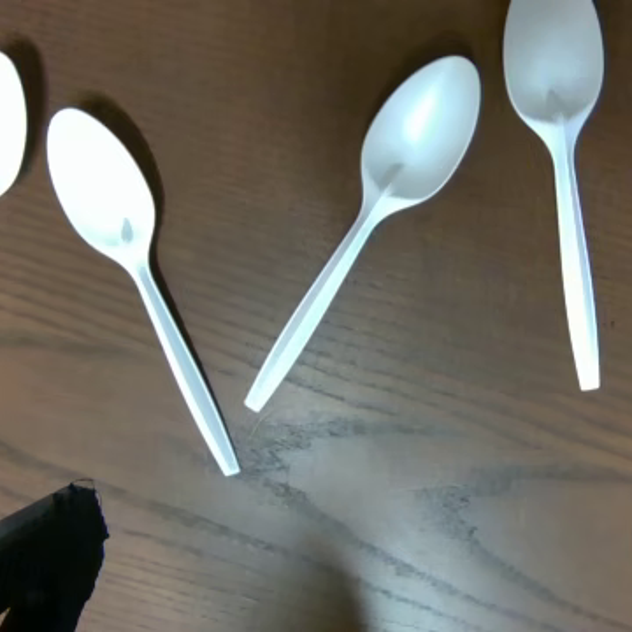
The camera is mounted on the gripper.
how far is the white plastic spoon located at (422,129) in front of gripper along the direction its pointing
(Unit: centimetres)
~16.0 centimetres
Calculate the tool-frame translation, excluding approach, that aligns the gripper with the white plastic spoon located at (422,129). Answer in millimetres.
24 millimetres right; 40 millimetres up
